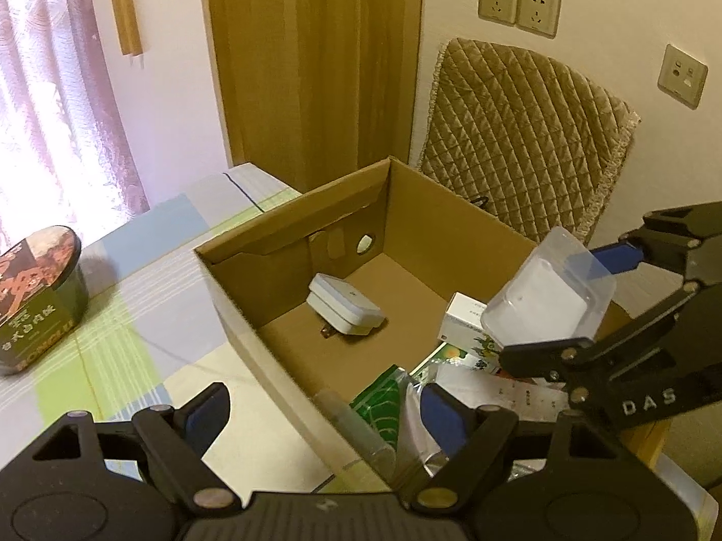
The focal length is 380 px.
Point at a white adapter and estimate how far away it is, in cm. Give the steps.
Position in the image: (345, 312)
Edge pixels: (311, 282), (372, 330)
Size in the image = sqrt((372 - 311)**2 + (330 - 282)**2) = 78 px
Actual size ~ 7.1 cm
Depth = focal length * actual size / size in the image = 380 * 7.1 / 78 = 34.6 cm
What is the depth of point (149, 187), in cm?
116.7
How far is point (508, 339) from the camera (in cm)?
18.2
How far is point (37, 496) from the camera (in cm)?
4.8
